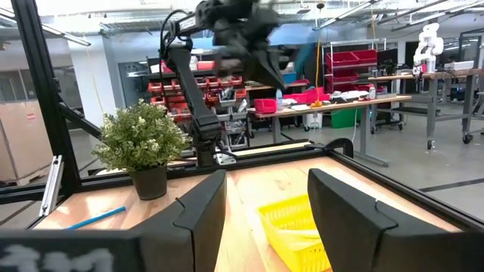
- If the robot picked up the plant, would it need to carry it left or right to reach the yellow basket at (286, 215)?
= right
- Should the gripper be moved down or up in the picture so that it moves away from the yellow basket at (286, 215)?
= up
- Does the plant need to move down or up in the image so that it reaches the yellow basket at (286, 215)?
= down
